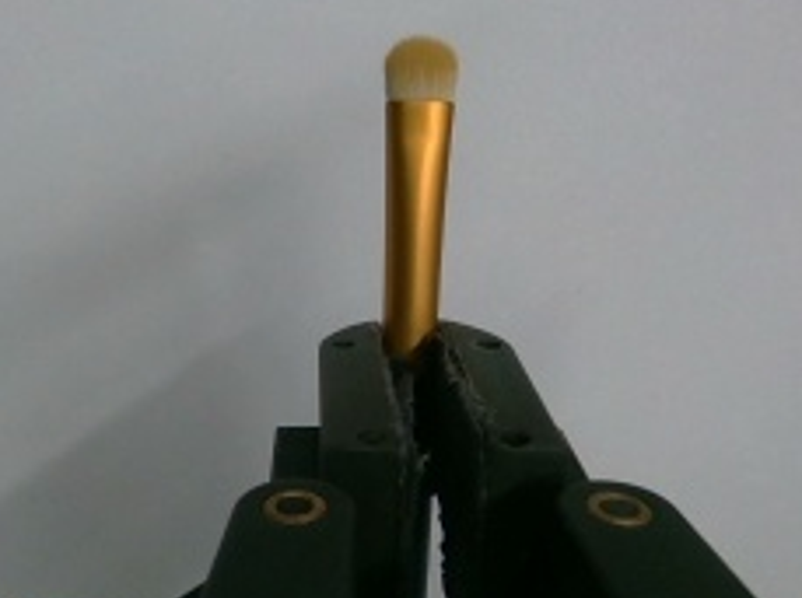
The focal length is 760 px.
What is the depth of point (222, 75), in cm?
18.5
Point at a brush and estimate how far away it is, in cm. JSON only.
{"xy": [422, 61], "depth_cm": 9.0}
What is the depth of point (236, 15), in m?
0.191
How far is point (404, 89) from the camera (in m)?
0.091
